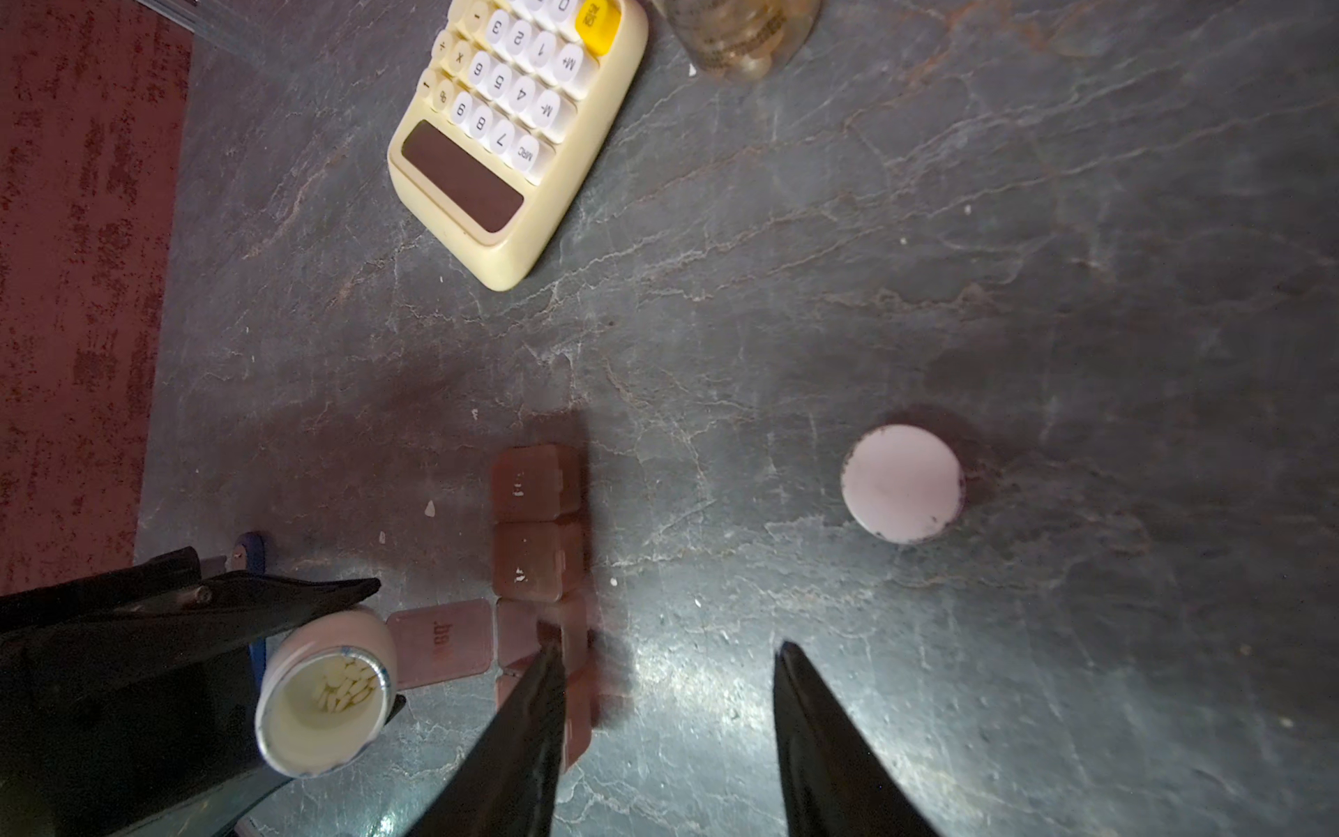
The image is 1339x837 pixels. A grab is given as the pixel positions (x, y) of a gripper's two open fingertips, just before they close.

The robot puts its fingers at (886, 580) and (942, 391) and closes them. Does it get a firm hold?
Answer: Yes

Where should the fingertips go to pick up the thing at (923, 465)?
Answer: [[833, 418], [974, 560]]

